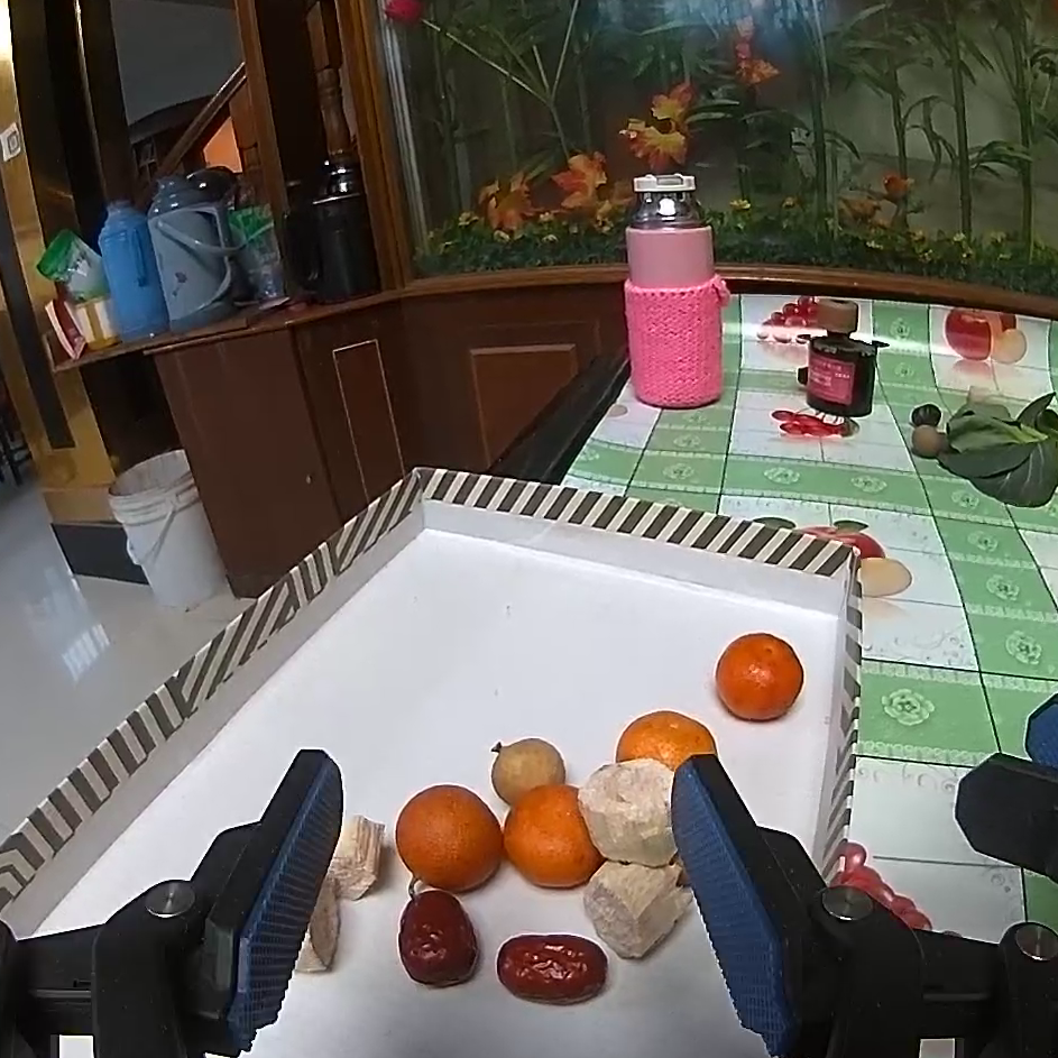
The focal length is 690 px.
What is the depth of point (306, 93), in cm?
124.3
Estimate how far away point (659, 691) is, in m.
0.263
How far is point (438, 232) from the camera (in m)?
1.345
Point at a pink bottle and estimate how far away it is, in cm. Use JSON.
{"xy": [673, 314], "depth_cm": 48.0}
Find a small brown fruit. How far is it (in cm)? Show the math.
Pixel: (527, 769)
Edges: (491, 781), (559, 753)
Span in the image = √((559 - 491)² + (781 - 753)²) = 74 px
Real span ≈ 2.3 cm
Depth = focal length × real span / span in the image = 690 × 2.3 / 74 = 21.4 cm
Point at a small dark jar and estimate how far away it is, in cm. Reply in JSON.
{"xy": [842, 370], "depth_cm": 47.1}
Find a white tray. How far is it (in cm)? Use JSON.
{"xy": [245, 645], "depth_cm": 25.8}
